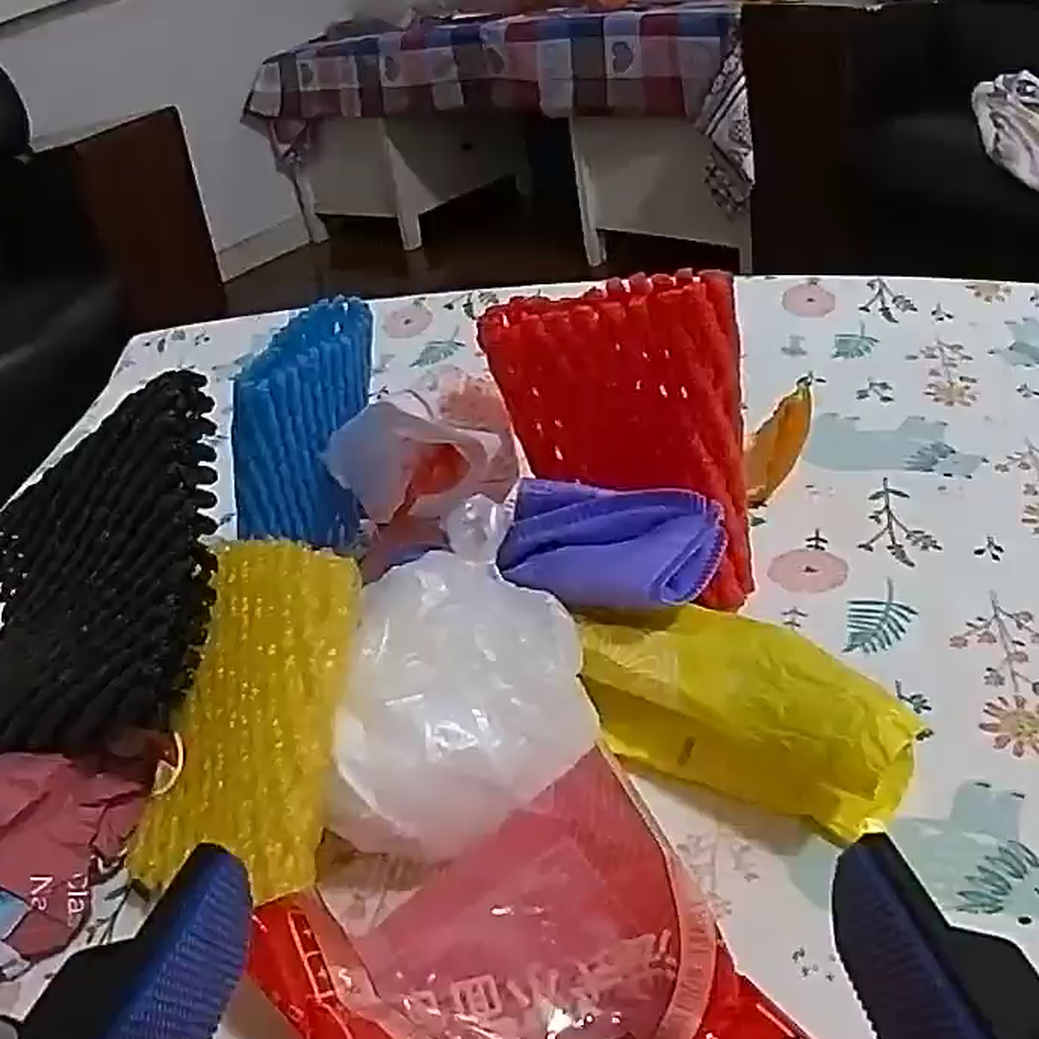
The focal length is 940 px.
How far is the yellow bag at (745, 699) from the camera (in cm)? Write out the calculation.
Real size ~ 4.0 cm
Edge pixels: (712, 788), (774, 624)
Size in the image = sqrt((774 - 712)**2 + (788 - 624)**2) = 175 px
Distance from the camera = focal length * real size / size in the image = 940 * 4.0 / 175 = 21.5 cm
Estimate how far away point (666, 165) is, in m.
1.603
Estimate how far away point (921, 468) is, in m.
0.305
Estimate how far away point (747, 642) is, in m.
0.204
